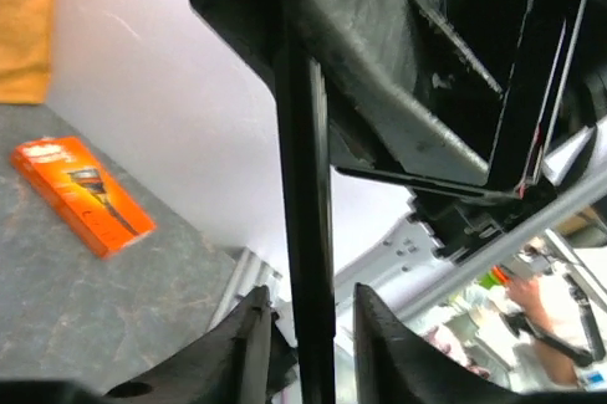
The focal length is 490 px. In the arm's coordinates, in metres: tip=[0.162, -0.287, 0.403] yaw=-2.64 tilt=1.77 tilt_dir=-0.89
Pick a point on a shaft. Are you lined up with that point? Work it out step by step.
Shaft: at (307, 183)
Where the gripper would land if lowered straight down: (310, 298)
Gap right in the picture ~ -0.036 m
Gap up in the picture ~ -0.028 m (measured in the arm's xy plane; from this camera angle, the point appears above the landing spot)
Picture right, in the arm's axes = (cos(yaw), sin(yaw)) = (cos(-2.64), sin(-2.64)) = (-0.877, -0.481)
Picture up, in the arm's axes = (-sin(yaw), cos(yaw)) = (0.481, -0.877)
Move = gap right * picture right + gap up * picture up = -0.036 * (-0.877, -0.481) + (-0.028) * (0.481, -0.877) = (0.018, 0.042) m
New position = tip + move = (0.162, -0.287) + (0.018, 0.042) = (0.180, -0.245) m
Length of the move = sqrt(0.018**2 + 0.042**2) = 0.046 m
Lined up (within 0.02 m)? 0.046 >= 0.02, so no
